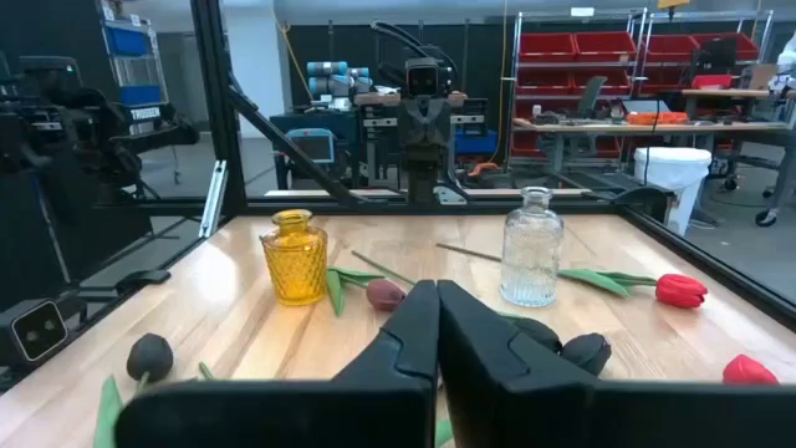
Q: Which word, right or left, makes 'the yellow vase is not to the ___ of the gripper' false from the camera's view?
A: left
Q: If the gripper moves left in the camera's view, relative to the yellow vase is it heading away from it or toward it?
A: toward it
